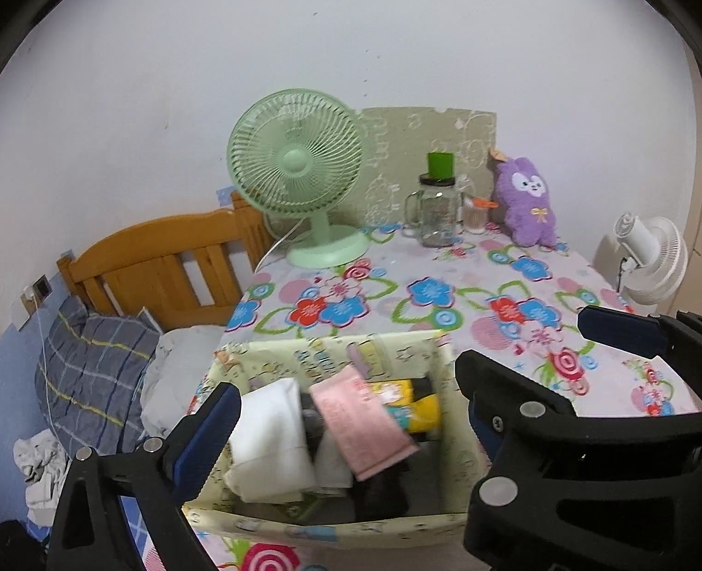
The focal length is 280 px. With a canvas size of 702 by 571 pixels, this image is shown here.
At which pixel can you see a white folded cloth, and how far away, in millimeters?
(269,439), 169 millimeters

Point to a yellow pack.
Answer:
(411,409)

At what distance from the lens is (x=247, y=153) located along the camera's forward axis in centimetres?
38.0

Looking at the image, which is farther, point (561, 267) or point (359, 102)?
point (359, 102)

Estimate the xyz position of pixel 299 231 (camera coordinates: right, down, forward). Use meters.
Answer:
(-0.124, -0.131, 0.673)

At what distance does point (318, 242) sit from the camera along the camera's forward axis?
0.57 m

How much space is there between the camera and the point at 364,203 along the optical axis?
2.137ft

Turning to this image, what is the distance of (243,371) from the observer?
240 mm

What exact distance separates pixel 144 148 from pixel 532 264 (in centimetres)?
95.4

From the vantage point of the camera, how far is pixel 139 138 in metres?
0.52

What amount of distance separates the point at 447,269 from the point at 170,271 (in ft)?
2.42

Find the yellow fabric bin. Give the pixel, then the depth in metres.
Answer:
(396, 352), 0.225 metres

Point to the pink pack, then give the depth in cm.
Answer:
(361, 425), 16.6 cm

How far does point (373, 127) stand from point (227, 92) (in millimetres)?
348

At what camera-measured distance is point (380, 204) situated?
651 mm

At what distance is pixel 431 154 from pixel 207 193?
0.53m

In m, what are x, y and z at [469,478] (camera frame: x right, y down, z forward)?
(0.067, 0.107, 0.122)

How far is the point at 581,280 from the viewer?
0.40 m

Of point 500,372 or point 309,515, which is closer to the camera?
point 500,372

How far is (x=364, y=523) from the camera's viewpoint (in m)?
0.11

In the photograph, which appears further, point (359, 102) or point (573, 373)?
point (359, 102)
